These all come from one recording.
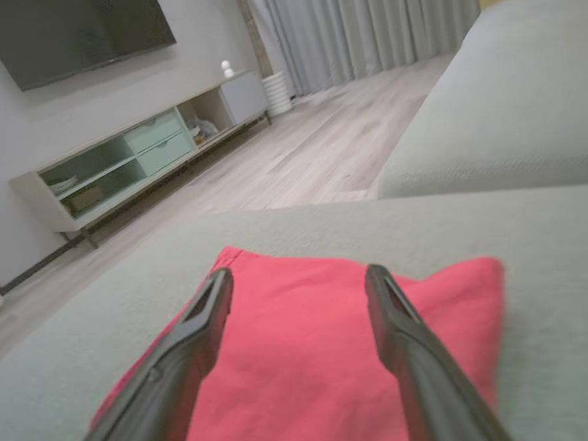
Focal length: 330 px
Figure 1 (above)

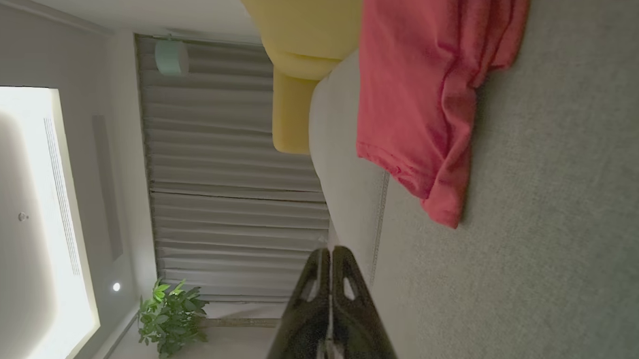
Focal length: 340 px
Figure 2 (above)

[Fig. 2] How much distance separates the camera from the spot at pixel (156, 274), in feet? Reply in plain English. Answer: The camera sees the spot at pixel (156, 274) at a depth of 12.9ft.
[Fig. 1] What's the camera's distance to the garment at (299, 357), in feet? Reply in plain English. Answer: The garment at (299, 357) lies at roughly 0.5ft from the camera.
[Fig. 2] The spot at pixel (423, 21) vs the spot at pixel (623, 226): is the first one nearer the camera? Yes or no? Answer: no
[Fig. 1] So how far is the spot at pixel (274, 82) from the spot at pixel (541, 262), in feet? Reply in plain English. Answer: The direct distance between the spot at pixel (274, 82) and the spot at pixel (541, 262) works out to 10.9ft.
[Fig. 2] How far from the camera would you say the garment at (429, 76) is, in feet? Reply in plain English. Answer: The depth of the garment at (429, 76) is 0.7ft.
